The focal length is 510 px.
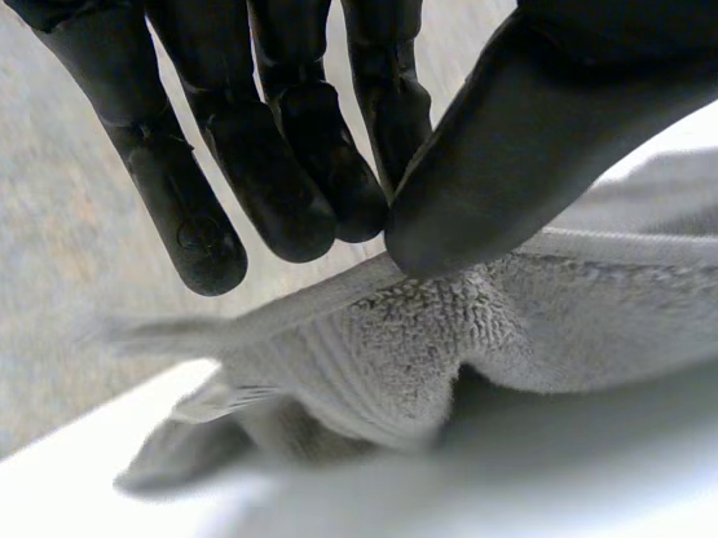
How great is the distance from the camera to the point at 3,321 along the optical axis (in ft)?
1.622

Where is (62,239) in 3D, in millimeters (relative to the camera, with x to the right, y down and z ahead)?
(-301, -29, 515)

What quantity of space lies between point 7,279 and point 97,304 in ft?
0.274

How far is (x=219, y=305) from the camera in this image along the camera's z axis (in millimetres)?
592

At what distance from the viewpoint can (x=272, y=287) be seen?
0.621m

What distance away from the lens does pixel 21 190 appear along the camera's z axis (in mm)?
497

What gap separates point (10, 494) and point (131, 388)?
147 mm

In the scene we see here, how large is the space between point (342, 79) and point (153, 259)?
321 millimetres

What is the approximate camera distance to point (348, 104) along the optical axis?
65.5 centimetres

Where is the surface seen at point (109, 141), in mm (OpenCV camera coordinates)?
(-260, -132, 530)

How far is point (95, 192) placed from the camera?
20.75 inches

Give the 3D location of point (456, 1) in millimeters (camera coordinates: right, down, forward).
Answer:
(138, -380, 728)

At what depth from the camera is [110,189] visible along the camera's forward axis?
53.3cm

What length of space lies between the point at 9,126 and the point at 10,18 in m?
0.100

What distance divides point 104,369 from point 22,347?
0.078 m

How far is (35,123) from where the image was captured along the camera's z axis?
1.639 feet

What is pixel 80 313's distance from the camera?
0.525 metres
